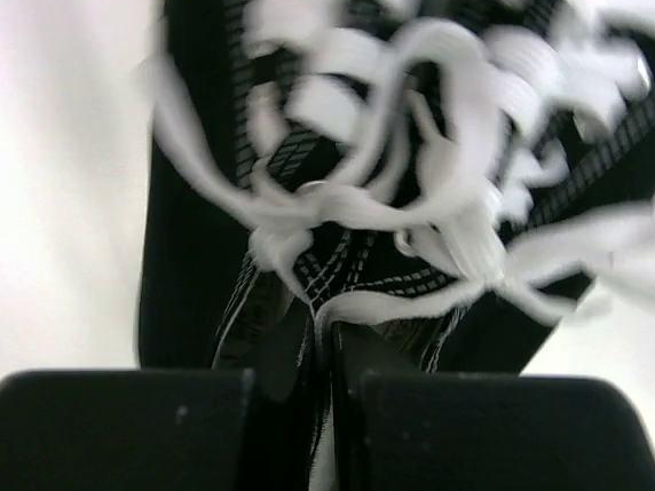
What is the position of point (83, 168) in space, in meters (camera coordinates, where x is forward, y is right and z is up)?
(0.169, -0.092, 0.029)

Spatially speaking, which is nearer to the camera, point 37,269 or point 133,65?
point 133,65

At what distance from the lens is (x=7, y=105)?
0.535 feet

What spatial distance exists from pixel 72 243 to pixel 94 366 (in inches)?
2.17

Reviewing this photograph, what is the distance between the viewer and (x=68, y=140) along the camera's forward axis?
167 mm

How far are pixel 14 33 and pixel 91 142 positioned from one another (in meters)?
0.043

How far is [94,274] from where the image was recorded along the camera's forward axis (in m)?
0.181

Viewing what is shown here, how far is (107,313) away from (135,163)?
64 mm

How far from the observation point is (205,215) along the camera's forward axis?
0.132 meters

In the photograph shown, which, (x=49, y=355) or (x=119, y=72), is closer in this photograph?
(x=119, y=72)

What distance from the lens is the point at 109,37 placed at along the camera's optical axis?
15.7cm

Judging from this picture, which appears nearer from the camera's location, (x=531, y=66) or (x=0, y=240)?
(x=531, y=66)

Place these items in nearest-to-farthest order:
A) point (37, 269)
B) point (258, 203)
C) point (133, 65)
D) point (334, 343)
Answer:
point (334, 343)
point (258, 203)
point (133, 65)
point (37, 269)

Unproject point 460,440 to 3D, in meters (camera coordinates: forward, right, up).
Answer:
(0.032, 0.009, -0.014)

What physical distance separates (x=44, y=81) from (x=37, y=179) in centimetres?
3.6

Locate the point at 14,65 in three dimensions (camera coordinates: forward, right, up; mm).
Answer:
(159, -112, 64)

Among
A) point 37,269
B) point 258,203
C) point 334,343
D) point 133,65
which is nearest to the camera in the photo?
point 334,343

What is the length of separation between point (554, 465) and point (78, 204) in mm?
184

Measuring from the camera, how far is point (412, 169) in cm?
11.0

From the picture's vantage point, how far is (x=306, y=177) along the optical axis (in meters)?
0.117

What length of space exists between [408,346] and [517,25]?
0.290 ft

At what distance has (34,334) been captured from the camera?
188 mm

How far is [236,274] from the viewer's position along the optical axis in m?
0.136
